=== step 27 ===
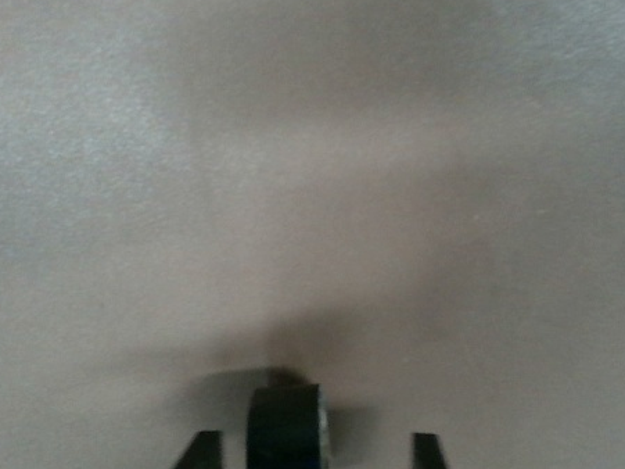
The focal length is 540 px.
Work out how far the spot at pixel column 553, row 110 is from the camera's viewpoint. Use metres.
Estimated at 0.142 m.
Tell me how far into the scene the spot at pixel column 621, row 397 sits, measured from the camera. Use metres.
I'd estimate 0.164 m.
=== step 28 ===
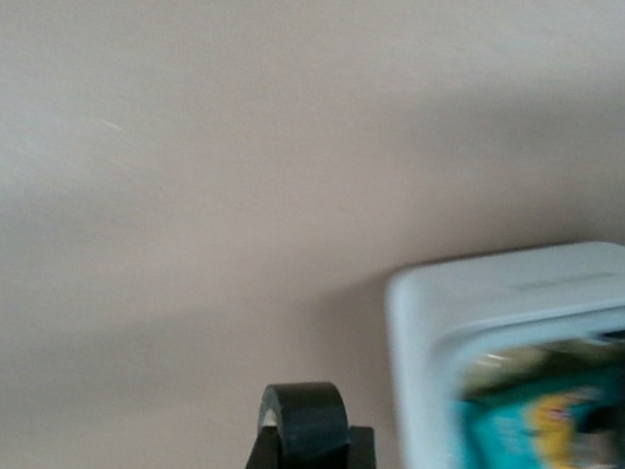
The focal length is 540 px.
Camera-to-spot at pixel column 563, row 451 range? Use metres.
Roughly 0.222 m.
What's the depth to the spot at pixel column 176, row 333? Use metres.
Roughly 0.314 m from the viewpoint.
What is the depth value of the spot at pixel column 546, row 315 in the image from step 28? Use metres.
Close to 0.198 m.
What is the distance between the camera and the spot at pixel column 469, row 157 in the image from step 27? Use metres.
Estimated at 0.145 m.
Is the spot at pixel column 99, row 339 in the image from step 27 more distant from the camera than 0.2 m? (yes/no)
no
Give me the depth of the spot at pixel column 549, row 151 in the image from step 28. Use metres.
0.301 m or so.
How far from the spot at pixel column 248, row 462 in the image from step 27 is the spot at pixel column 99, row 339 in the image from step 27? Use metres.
About 0.062 m.
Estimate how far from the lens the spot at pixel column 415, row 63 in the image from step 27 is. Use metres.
0.140 m.
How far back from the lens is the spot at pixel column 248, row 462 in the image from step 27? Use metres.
0.125 m or so.
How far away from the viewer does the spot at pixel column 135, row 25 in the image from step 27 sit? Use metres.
0.138 m.
